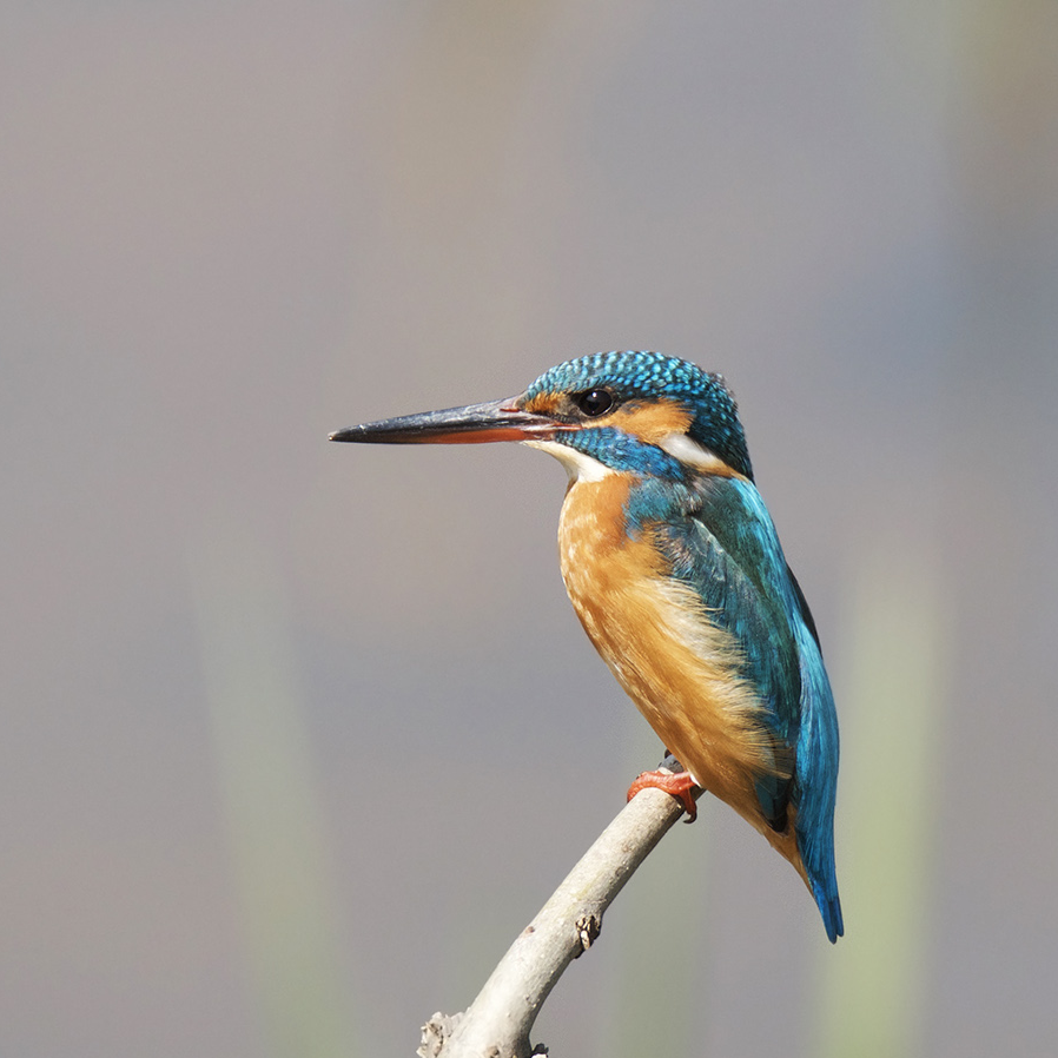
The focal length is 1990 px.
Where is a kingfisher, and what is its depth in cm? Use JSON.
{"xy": [681, 586], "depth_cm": 38.3}
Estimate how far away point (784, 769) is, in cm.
38.5
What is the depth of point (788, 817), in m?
0.39
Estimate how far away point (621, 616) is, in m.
0.39
